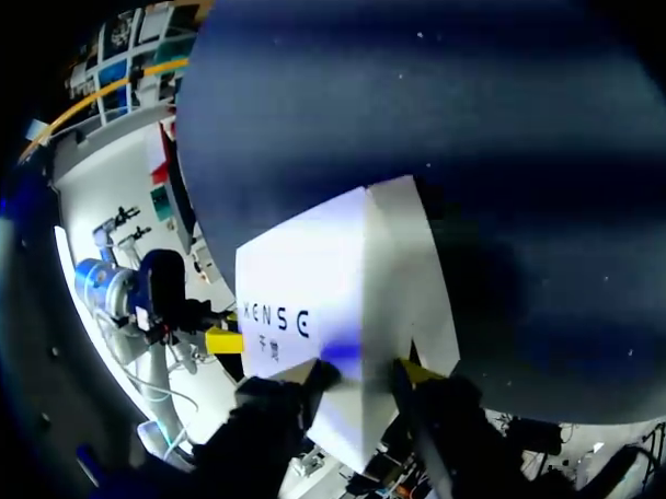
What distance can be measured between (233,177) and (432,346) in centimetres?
32.4

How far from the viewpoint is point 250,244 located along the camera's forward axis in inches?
8.24

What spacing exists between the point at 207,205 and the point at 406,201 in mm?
511

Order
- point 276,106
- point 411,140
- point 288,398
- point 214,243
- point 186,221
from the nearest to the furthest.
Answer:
point 288,398
point 411,140
point 276,106
point 214,243
point 186,221

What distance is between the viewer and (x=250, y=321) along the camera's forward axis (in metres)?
0.198

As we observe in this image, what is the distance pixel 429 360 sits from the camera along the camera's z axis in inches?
4.75

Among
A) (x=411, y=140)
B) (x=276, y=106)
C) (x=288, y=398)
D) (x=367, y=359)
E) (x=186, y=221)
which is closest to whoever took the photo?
(x=288, y=398)

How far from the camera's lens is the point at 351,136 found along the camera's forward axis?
0.140 metres

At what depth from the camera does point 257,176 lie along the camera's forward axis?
0.820ft

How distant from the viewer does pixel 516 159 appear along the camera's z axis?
0.075 metres

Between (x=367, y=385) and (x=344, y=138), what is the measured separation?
0.149 meters

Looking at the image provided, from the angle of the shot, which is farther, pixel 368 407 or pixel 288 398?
pixel 368 407

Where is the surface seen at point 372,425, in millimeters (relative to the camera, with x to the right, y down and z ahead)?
(19, 91, 93)

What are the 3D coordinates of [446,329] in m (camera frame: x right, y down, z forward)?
(0.074, 0.052, 0.130)

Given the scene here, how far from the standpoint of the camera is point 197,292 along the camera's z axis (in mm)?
2668

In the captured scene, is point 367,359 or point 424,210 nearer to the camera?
point 367,359

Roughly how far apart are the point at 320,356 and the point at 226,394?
141.12 inches

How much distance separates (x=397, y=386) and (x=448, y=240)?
85 mm

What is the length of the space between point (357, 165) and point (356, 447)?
0.567 feet

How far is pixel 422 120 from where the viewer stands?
10.2 centimetres

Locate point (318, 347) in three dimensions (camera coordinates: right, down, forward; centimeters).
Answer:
(-0.8, 5.0, 11.0)

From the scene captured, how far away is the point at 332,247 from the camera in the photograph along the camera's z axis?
0.106 metres

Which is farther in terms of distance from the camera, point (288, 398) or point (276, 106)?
point (276, 106)
